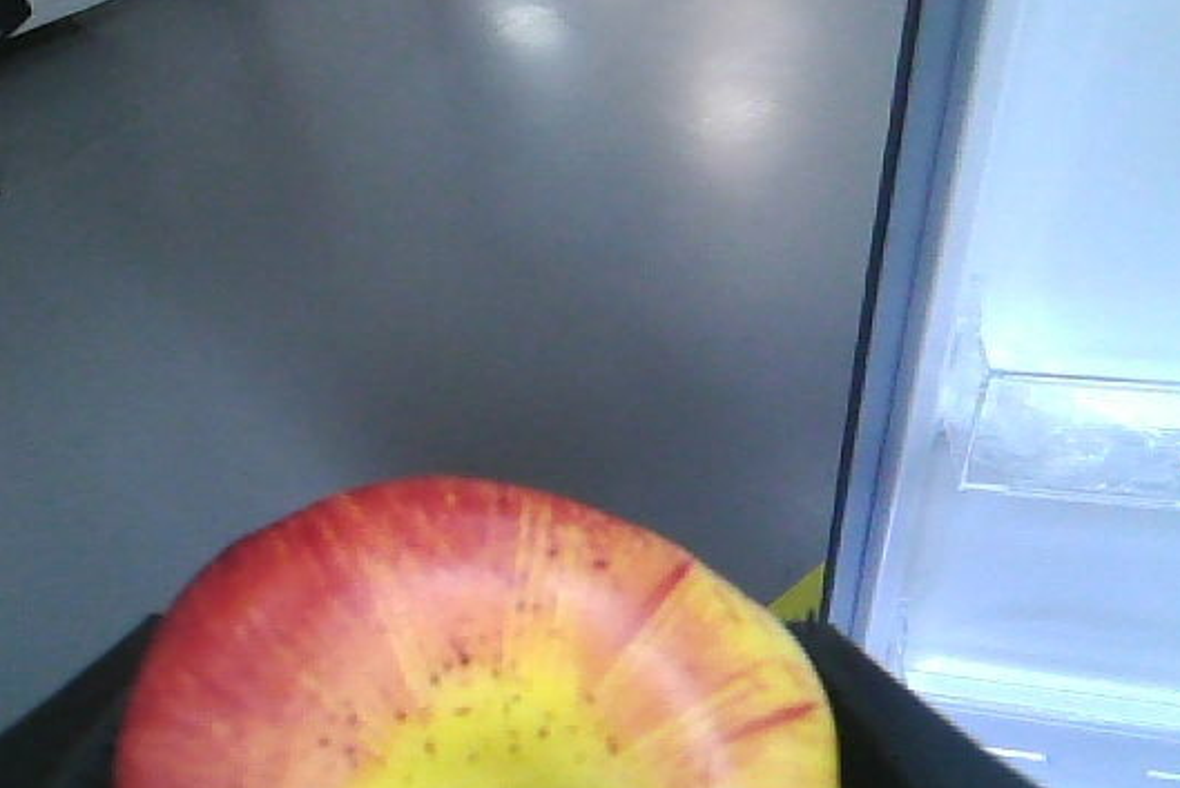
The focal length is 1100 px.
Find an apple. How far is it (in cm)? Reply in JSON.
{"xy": [460, 737], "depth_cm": 8.8}
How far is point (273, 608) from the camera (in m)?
0.092
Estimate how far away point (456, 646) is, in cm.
9.1
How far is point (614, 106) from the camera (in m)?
2.424
